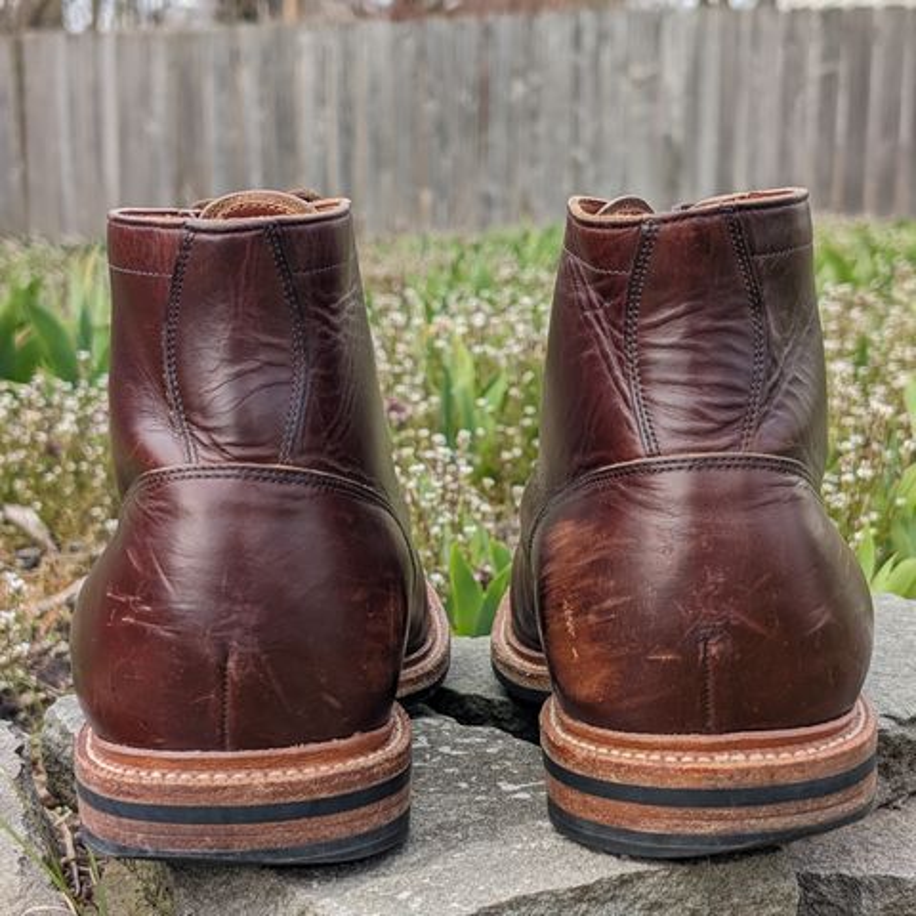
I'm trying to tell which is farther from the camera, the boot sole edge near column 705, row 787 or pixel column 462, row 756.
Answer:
Pixel column 462, row 756, it's more distant.
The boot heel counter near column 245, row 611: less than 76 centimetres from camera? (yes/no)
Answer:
yes
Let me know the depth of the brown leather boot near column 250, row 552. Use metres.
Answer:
0.472 metres, roughly.
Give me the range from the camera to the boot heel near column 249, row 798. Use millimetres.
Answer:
Looks like 461 millimetres.
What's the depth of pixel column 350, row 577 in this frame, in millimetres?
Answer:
Depth: 482 millimetres.
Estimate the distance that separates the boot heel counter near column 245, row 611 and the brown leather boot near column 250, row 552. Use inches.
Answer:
Best guess: 0.5 inches.
